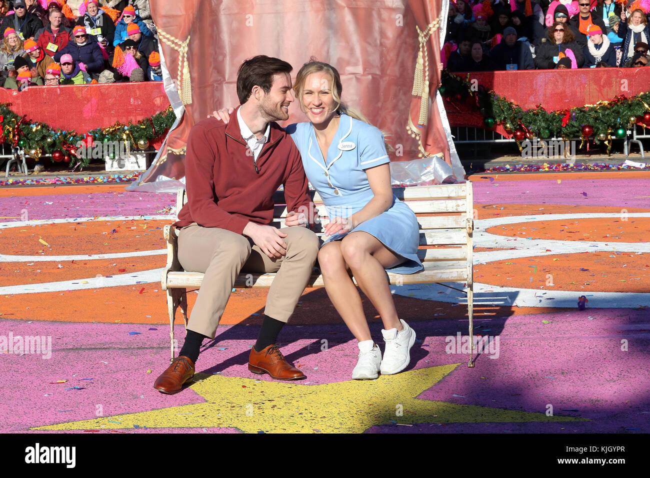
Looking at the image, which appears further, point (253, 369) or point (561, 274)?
point (561, 274)

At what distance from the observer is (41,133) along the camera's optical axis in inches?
638

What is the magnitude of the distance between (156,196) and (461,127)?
662 cm

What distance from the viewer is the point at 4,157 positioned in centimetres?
1683

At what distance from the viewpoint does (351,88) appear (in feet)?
40.9

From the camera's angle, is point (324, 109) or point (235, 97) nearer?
point (324, 109)

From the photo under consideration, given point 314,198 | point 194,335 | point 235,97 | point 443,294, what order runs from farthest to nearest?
point 235,97 → point 443,294 → point 314,198 → point 194,335

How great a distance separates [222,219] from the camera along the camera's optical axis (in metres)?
4.62

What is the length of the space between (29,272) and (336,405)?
4.43 metres

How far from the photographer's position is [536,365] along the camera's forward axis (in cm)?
448

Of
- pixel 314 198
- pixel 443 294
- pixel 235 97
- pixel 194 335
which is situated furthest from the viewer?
pixel 235 97

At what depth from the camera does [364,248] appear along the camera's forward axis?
436 centimetres

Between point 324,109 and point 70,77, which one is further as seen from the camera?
point 70,77

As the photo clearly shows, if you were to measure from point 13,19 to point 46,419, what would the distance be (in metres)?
17.6

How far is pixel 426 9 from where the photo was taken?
42.1ft

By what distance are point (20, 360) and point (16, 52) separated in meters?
15.0

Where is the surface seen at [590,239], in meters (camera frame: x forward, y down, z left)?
(8.18, 0.01, -2.68)

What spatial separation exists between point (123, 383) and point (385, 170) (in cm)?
188

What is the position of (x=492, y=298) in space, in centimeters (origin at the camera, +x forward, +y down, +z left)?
(602, 44, -125)

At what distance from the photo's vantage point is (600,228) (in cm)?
880

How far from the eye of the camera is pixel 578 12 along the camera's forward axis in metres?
17.4

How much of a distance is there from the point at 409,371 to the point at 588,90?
12923mm

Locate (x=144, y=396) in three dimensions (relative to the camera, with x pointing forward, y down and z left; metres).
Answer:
(4.13, 0.80, 0.92)
